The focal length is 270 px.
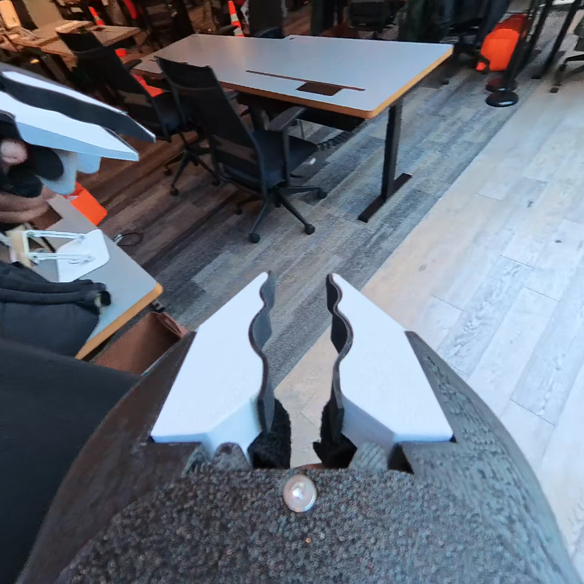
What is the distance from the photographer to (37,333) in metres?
0.66

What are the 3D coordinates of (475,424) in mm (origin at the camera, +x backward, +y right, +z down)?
(-61, 44, 32)

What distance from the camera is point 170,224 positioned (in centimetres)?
231.8

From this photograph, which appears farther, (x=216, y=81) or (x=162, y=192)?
(x=162, y=192)

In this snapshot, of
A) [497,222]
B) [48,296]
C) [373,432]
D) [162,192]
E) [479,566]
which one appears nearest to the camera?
[479,566]

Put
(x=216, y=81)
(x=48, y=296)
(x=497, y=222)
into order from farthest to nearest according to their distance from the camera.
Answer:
(x=497, y=222) > (x=216, y=81) > (x=48, y=296)

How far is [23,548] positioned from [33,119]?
0.25m

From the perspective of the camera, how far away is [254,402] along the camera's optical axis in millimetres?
70

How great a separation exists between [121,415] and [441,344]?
1462 mm

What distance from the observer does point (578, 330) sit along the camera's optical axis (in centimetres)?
118.7

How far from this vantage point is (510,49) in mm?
2550

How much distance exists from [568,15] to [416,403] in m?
3.98

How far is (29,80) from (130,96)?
7.932 feet

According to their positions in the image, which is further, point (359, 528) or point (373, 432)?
point (373, 432)

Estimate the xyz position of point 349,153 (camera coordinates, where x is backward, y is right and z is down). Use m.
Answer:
(-2.421, 0.518, -1.203)

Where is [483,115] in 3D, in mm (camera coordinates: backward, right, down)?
(-2352, 1663, -1518)

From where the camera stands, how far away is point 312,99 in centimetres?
141.5

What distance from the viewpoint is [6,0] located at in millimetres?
3786

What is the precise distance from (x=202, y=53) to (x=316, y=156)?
3.791 feet

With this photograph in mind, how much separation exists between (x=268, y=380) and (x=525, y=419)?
1.45 meters

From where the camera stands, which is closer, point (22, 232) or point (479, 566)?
point (479, 566)

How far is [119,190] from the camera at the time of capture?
280.6 cm

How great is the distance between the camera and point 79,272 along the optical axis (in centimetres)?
95.9
